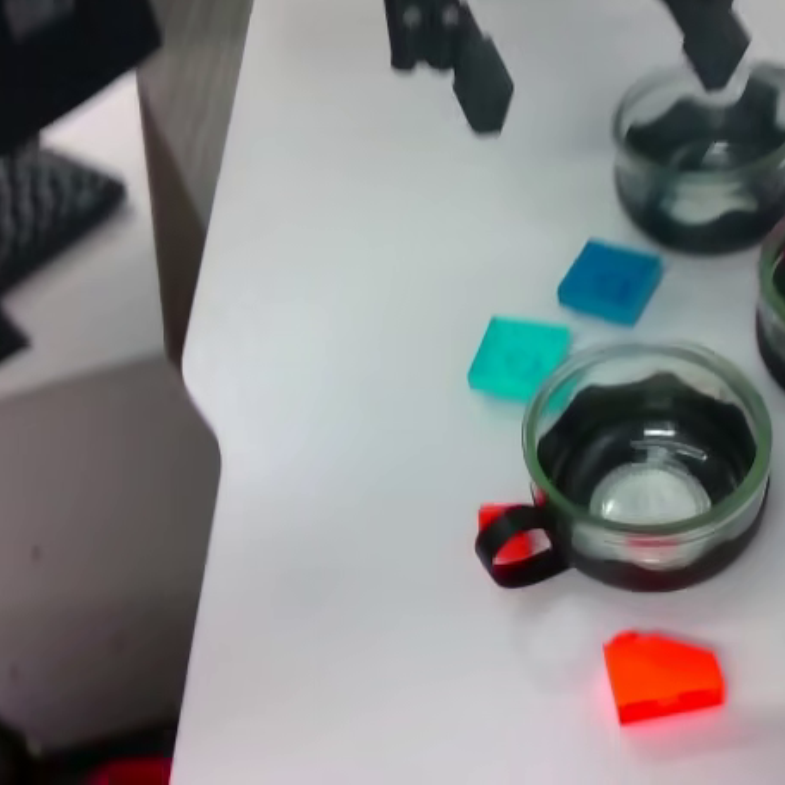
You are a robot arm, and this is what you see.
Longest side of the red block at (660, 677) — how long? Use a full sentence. The estimated length of the red block at (660, 677) is 3.2 centimetres.
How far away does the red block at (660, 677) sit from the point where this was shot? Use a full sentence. The red block at (660, 677) has a depth from the camera of 31.0 centimetres.
